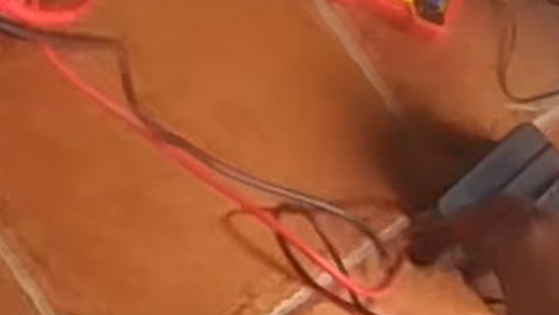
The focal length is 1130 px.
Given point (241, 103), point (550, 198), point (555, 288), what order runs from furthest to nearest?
point (241, 103) > point (550, 198) > point (555, 288)

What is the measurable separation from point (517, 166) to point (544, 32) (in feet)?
0.722

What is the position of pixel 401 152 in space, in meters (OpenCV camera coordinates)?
(0.150, -0.006, 1.386)

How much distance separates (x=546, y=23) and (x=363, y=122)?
25.4 centimetres

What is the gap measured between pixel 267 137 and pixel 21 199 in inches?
11.84

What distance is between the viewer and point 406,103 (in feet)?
4.541

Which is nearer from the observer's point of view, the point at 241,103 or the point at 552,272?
the point at 552,272

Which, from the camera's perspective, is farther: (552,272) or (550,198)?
(550,198)

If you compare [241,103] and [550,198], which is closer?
[550,198]

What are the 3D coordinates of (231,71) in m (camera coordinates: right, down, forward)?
(-0.057, -0.102, 1.354)

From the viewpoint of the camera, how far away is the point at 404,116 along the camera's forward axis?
138.7 cm

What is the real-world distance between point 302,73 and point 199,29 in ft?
0.437

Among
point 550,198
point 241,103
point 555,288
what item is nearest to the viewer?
point 555,288

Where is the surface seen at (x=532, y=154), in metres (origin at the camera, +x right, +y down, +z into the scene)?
(0.278, -0.003, 1.236)

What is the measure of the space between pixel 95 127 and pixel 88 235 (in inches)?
5.08

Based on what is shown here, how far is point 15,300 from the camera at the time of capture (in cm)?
133.1

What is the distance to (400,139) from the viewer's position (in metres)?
1.387

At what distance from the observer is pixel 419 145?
139.1 centimetres

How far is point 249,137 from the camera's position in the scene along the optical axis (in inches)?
52.91

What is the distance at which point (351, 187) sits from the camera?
1369mm

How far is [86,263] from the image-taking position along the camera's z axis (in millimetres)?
1344

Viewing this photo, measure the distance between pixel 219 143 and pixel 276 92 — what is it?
0.095 m

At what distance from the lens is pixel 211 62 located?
134.9cm
